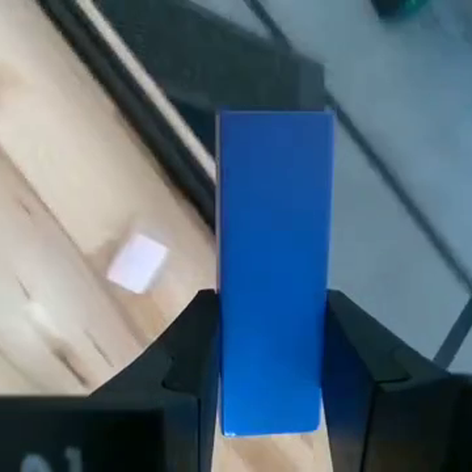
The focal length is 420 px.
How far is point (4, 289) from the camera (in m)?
0.266
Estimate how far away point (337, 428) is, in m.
0.078
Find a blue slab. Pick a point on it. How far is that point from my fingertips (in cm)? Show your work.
Where the fingertips would meet: pixel (254, 310), depth ≈ 10.9 cm
Blue slab: pixel (274, 143), depth ≈ 8.6 cm
Ahead = object depth - fingertip depth = 8.6 - 10.9 = -2.3 cm
Right of the fingertips ≈ 0.2 cm
Down from the fingertips ≈ -3.8 cm
Straight-line distance = √(ahead² + right² + down²) = √((-2.3)² + 0.2² + (-3.8)²) = 4.4 cm
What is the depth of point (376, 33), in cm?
214.2
